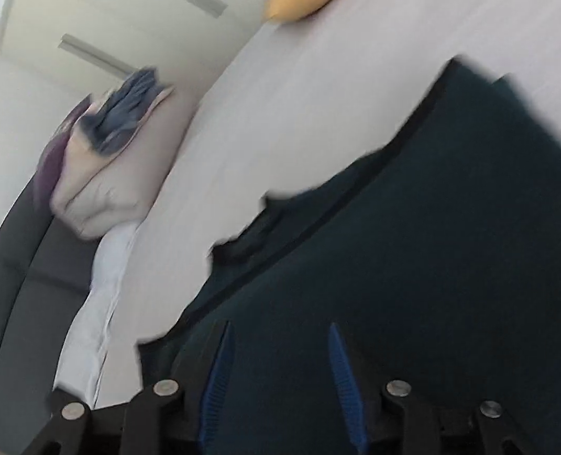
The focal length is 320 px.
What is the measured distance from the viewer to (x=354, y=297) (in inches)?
6.48

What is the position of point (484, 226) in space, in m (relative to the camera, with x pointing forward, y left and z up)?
(0.124, -0.092, 0.002)

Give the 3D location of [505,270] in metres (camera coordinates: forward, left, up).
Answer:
(0.107, -0.091, -0.016)

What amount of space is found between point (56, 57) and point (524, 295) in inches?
103.10

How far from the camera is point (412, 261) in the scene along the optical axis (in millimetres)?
148

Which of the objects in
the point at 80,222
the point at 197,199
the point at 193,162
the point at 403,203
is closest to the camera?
the point at 403,203

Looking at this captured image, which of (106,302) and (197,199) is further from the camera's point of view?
(106,302)

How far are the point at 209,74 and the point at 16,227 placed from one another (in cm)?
152.8

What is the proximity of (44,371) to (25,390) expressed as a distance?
141 millimetres

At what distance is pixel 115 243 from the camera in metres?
1.17

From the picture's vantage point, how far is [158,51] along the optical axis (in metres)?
1.79

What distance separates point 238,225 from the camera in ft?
1.28

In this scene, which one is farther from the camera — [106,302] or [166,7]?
[166,7]

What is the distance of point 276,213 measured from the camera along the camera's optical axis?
291 millimetres

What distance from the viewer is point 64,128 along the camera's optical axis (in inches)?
40.74

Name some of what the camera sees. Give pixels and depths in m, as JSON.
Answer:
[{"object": "grey sofa", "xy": [11, 300], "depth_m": 1.064}]

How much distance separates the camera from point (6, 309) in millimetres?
1030

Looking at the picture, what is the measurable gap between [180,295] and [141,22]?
1990 mm
